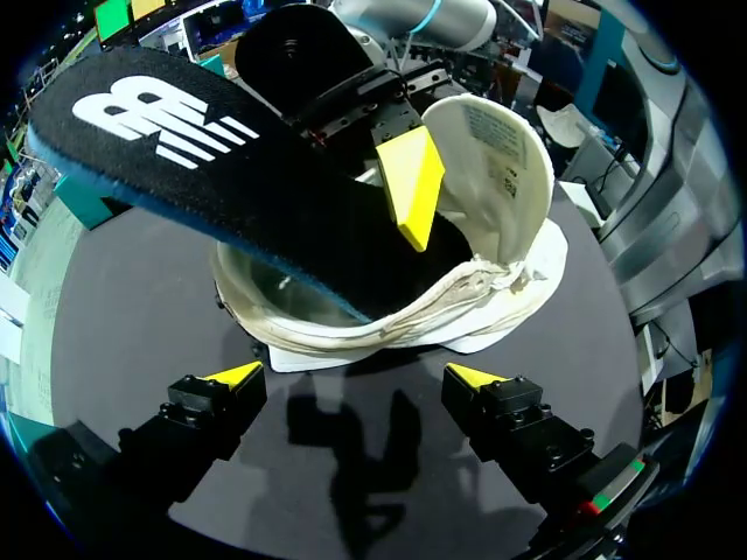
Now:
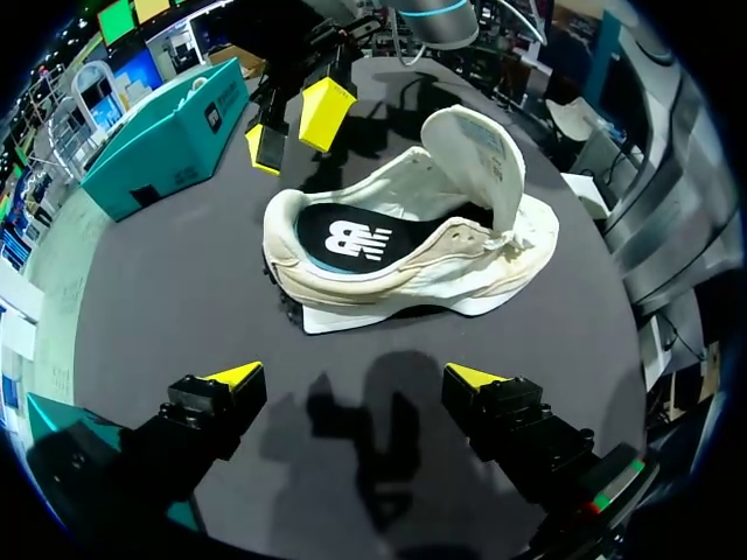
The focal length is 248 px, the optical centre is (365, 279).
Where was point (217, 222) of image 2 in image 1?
[185, 237]
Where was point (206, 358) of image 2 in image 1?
hidden
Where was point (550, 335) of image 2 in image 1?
[552, 367]
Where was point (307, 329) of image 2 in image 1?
[280, 371]
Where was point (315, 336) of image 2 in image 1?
[290, 377]
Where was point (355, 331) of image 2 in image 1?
[335, 373]
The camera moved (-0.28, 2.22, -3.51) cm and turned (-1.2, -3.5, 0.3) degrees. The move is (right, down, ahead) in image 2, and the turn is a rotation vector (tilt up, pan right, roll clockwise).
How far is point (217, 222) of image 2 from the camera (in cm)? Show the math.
In image 1: (185, 237)
Lens distortion: too large to triangulate
Depth by eye ~ 28.6 cm
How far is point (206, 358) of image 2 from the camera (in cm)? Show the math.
In image 1: hidden, so can't triangulate
Depth by eye ~ 20.8 cm
